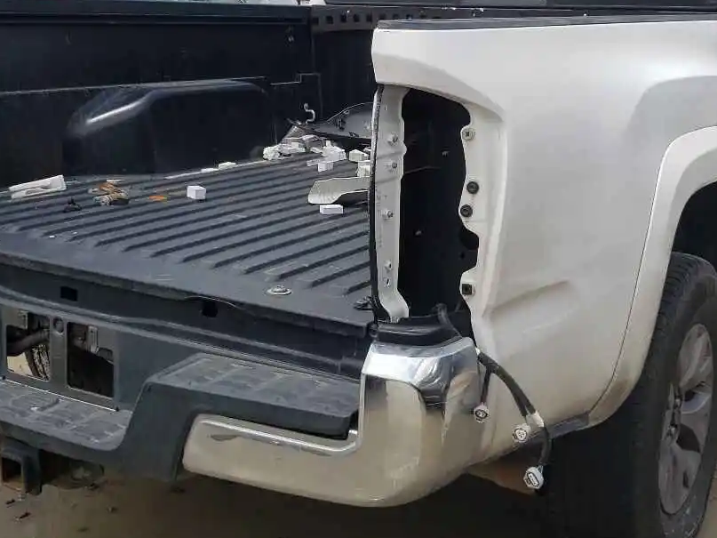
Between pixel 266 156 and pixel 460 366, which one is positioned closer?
pixel 460 366

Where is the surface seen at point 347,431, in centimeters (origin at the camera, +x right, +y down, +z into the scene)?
(-2, 32, 222)

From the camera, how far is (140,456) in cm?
244

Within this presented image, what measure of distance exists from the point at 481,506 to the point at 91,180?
1.77 meters

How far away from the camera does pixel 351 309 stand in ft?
8.10

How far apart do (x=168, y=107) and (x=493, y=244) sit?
2.31 metres

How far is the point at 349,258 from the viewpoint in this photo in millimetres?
2966

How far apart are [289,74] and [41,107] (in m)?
1.33

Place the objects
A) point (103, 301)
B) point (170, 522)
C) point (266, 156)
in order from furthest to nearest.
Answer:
point (266, 156)
point (170, 522)
point (103, 301)

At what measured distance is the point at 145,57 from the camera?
13.9ft

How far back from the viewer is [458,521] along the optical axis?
3.62 meters

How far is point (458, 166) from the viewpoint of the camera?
90.6 inches

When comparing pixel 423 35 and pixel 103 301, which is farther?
pixel 103 301

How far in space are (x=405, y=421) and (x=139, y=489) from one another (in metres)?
2.00

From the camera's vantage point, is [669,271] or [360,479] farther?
[669,271]

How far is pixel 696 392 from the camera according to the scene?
3285mm

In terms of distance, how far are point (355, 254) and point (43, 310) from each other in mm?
821

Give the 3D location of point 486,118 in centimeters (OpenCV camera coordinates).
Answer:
(26, -30, 221)

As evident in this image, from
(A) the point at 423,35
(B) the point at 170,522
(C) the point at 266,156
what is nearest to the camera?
(A) the point at 423,35

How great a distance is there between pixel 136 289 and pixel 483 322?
89cm

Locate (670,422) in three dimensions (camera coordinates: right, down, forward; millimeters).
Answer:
(864, 424, 3095)

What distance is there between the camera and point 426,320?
7.37ft

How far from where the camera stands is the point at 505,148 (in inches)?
87.0
